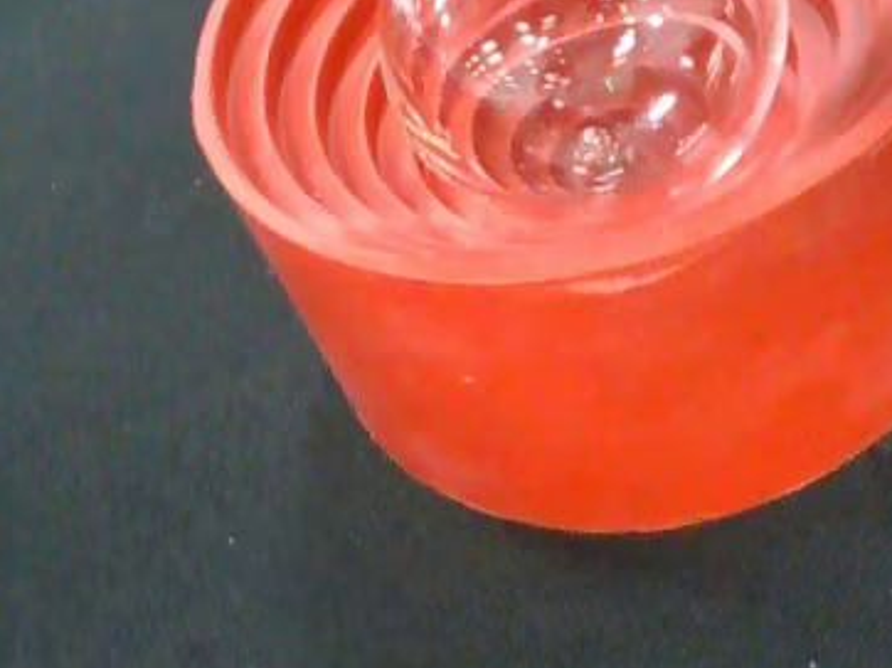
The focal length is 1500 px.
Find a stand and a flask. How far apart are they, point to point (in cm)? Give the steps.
Stand: pixel (624, 267), depth: about 14.8 cm
Flask: pixel (590, 11), depth: about 16.6 cm
Gap in the image plane: about 3.0 cm
Depth gap = 16.6 - 14.8 = 1.8 cm
Distance = sqrt(gap in the image plane^2 + depth gap^2) = sqrt(3.0^2 + 1.8^2) = 3.5 cm
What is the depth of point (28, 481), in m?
0.222
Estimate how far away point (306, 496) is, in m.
0.206
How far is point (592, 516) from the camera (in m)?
0.185
